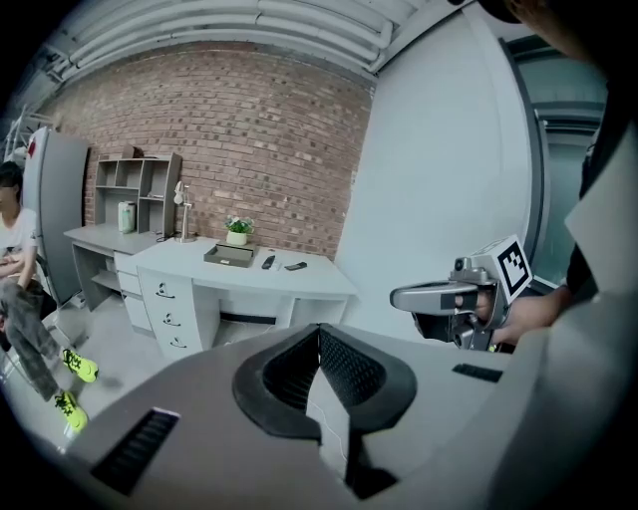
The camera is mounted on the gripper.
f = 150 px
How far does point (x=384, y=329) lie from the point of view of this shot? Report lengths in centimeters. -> 74.7
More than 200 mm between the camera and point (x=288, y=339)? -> No
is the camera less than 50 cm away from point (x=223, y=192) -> No
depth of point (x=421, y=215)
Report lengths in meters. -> 0.648
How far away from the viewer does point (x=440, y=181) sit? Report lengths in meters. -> 0.553
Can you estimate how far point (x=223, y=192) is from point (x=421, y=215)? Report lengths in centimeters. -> 126.6
